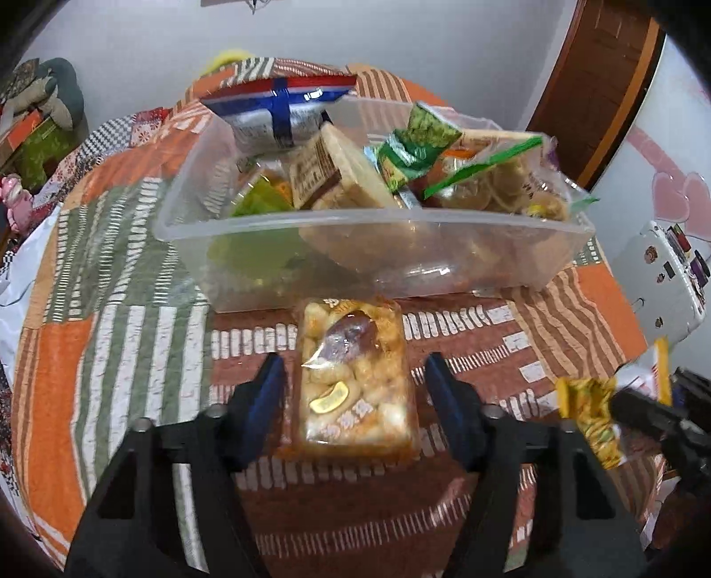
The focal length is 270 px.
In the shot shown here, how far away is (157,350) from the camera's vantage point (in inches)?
4.87

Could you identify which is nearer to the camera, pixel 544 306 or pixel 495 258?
pixel 495 258

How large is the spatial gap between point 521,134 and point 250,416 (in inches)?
8.58

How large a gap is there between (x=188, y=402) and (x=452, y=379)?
0.124 metres

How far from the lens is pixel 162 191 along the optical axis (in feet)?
0.576

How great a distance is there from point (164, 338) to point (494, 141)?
0.246 m

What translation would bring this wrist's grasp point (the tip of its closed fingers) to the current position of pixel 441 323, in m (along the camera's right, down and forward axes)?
(0.054, -0.013, 0.033)

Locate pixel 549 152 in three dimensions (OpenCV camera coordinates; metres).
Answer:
(0.130, -0.090, 0.133)

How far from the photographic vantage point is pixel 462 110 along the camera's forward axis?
4.927ft

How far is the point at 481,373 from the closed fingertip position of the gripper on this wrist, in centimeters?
7.3

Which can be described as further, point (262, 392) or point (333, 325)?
point (333, 325)

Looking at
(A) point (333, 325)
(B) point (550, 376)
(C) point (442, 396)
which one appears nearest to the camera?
(C) point (442, 396)

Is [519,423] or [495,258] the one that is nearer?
[519,423]

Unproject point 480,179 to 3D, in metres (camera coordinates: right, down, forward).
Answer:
(0.071, -0.062, 0.136)

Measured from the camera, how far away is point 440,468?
0.104 meters

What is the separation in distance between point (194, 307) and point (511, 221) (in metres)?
0.181

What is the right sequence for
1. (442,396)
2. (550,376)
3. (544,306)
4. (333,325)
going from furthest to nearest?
1. (544,306)
2. (550,376)
3. (333,325)
4. (442,396)

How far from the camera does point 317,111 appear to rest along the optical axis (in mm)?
134

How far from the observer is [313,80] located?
0.125m

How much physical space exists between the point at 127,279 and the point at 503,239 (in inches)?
9.48

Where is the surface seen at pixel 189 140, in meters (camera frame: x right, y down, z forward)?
(-0.216, -0.191, 0.269)

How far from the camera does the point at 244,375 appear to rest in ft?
0.409

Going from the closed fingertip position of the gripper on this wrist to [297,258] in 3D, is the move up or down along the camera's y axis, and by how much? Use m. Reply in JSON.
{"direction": "up", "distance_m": 0.047}

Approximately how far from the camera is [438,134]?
0.470 feet

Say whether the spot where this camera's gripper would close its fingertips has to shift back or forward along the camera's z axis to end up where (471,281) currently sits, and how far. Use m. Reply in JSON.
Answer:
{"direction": "forward", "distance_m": 0.035}

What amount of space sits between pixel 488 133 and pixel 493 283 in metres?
0.114

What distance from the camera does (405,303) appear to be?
16.6 cm
